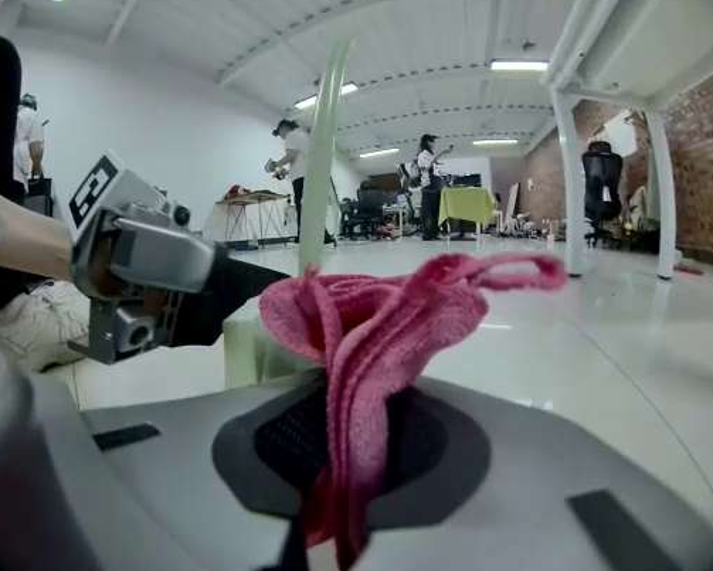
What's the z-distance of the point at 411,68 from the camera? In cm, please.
240.1 centimeters.

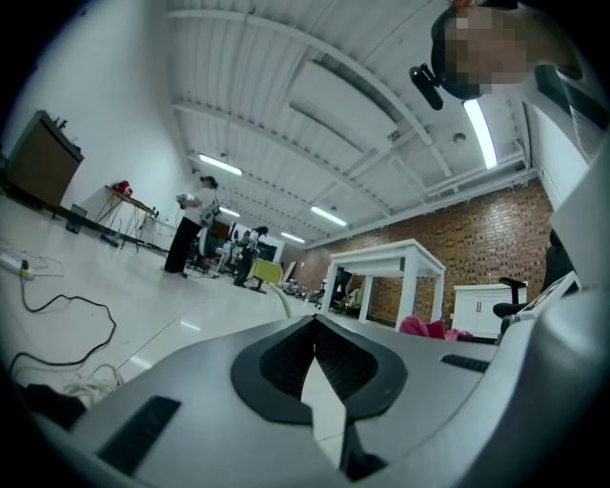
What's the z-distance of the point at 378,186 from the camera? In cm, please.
299.9 centimeters.

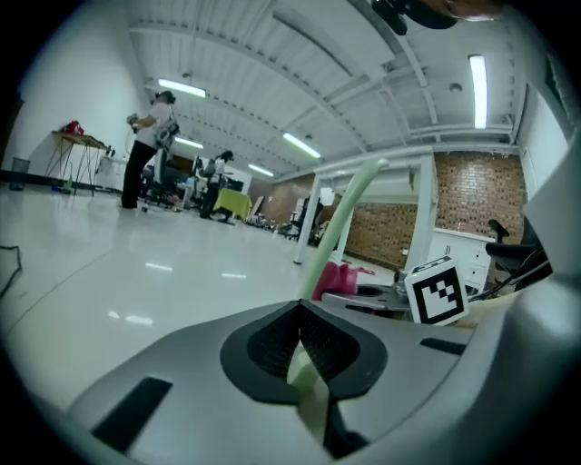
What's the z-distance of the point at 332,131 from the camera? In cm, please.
288.1 centimeters.

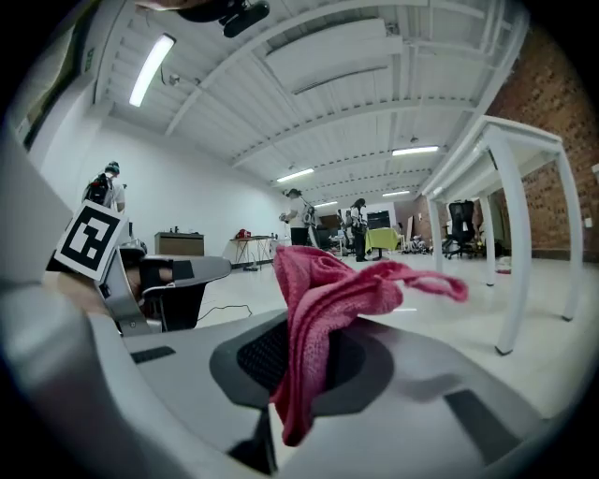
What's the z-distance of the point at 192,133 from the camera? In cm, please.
208.2 centimeters.

